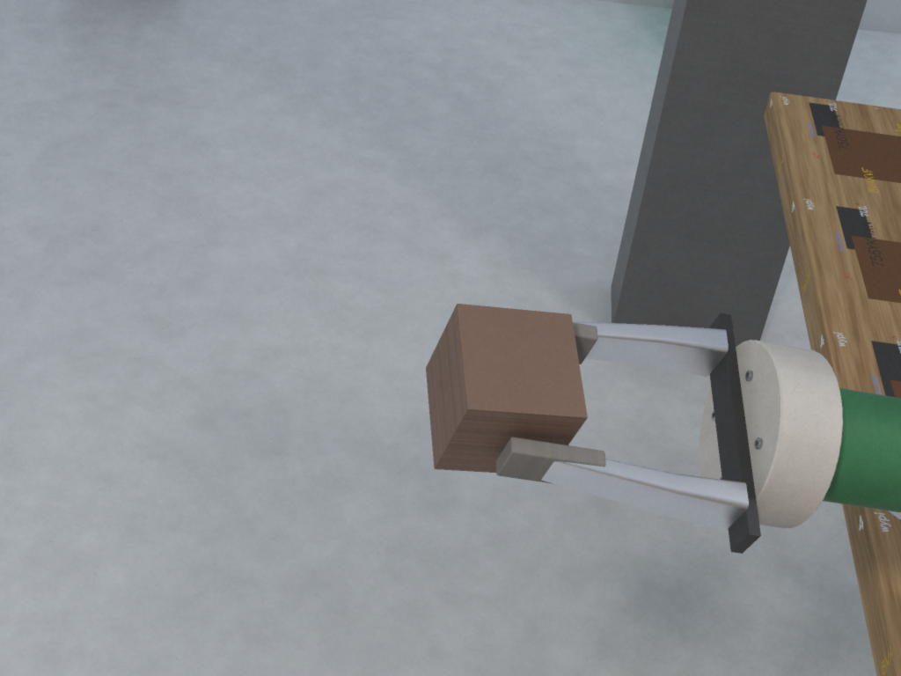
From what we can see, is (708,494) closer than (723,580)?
Yes

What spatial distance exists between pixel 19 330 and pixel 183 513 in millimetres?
485

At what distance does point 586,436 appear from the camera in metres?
2.05

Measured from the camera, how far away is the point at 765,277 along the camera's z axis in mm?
2165

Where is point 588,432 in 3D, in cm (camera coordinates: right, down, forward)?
(21.2, 14.6, 205.9)

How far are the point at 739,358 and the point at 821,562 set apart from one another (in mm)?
1390

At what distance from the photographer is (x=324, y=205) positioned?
8.150ft

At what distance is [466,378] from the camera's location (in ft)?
1.74

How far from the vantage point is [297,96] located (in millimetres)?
2802

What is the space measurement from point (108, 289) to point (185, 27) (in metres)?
0.99

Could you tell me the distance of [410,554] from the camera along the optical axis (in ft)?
5.98

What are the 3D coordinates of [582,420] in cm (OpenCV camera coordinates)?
(5.3, 3.3, 53.8)

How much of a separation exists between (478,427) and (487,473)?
4.718 feet

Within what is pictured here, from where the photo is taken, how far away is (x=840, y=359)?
981 mm

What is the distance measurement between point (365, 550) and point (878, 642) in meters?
1.10

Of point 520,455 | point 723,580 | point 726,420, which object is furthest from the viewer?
point 723,580

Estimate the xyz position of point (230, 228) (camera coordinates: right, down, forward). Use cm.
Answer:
(-39.5, -19.6, 239.3)

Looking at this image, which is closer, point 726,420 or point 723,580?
point 726,420

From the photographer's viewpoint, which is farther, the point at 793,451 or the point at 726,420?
the point at 726,420

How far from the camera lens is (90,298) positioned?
219.1cm

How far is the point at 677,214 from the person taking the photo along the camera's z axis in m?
2.11

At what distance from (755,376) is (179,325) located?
1.68m

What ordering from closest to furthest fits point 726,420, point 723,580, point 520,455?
point 520,455 < point 726,420 < point 723,580
